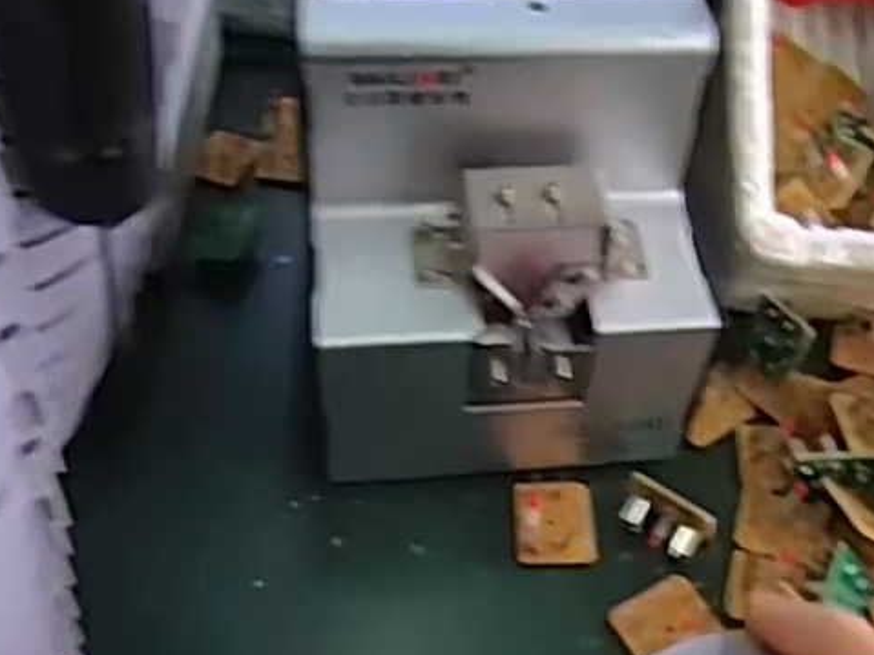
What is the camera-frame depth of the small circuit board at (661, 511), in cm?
37.5
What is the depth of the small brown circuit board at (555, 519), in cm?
37.9
